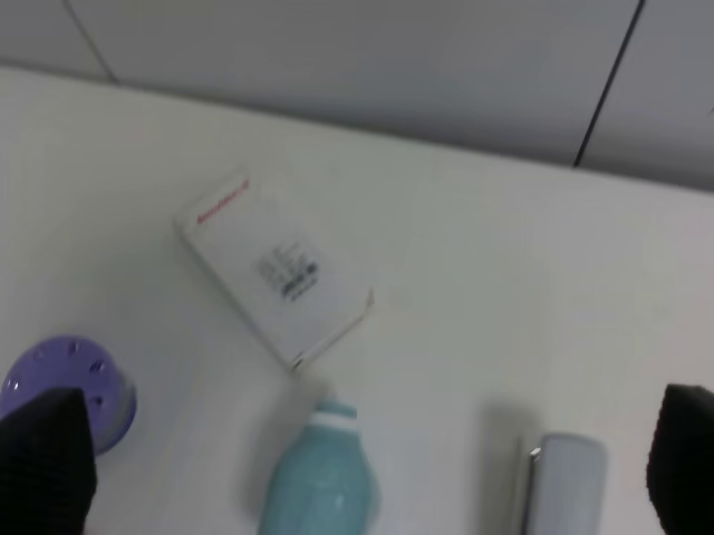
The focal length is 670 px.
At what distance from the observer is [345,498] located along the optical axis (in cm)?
38.6

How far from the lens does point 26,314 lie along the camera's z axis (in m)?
0.525

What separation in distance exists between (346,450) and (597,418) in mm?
180

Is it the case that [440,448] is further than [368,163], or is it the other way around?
[368,163]

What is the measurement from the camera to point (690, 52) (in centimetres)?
41.1

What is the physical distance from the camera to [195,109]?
58.8 cm

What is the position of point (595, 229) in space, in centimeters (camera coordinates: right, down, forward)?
(18.1, -3.2, 51.0)

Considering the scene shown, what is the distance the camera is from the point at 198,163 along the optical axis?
0.566 meters

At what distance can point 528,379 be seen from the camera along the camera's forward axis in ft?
1.545

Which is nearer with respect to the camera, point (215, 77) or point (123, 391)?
point (123, 391)

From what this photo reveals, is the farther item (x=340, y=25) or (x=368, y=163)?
(x=368, y=163)

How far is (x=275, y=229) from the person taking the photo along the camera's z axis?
1.663 feet

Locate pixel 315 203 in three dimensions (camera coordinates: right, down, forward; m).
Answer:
(-0.032, -0.055, 0.538)

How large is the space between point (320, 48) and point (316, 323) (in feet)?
0.657

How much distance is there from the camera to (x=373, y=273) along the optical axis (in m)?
0.509

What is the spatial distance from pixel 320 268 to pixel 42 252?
0.233 m

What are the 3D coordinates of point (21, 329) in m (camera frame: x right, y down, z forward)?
(-0.255, 0.044, 0.521)

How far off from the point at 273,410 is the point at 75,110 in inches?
13.07

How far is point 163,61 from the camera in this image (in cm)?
56.0

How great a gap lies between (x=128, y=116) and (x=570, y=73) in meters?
0.369

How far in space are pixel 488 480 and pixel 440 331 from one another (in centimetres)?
10.7
